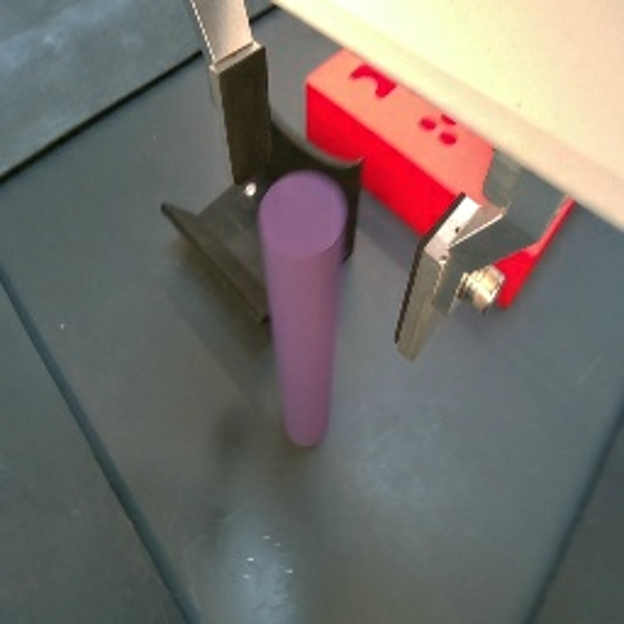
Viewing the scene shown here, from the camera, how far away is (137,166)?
1.237 feet

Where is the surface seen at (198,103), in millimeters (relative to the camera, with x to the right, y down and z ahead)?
(-118, -174, 420)

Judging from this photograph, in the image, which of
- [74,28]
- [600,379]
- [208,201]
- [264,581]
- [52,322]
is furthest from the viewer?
[74,28]

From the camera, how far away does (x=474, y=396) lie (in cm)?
27.1

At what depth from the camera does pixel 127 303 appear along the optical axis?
12.12 inches

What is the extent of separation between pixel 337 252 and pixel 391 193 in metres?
0.212

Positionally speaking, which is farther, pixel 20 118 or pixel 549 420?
pixel 20 118

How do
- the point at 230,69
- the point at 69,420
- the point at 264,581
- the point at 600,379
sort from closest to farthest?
the point at 230,69
the point at 264,581
the point at 69,420
the point at 600,379

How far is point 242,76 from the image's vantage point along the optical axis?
0.140 meters

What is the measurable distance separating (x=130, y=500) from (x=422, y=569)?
18.5 cm

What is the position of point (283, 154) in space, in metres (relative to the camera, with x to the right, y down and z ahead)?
(-0.018, -0.100, 0.324)

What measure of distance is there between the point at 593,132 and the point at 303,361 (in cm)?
13.3

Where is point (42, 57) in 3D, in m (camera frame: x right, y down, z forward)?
(-0.266, -0.194, 0.383)

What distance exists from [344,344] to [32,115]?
1.175 feet

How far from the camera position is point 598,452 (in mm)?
253

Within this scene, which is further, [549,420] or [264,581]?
[549,420]

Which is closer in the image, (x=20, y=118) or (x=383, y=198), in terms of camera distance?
(x=383, y=198)

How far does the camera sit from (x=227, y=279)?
0.891 ft

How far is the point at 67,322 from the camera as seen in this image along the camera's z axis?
301 mm

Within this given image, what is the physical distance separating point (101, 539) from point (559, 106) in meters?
0.248

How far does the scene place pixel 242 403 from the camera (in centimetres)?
27.1

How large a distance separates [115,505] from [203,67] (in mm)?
379

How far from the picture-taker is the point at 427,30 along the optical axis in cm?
7.8
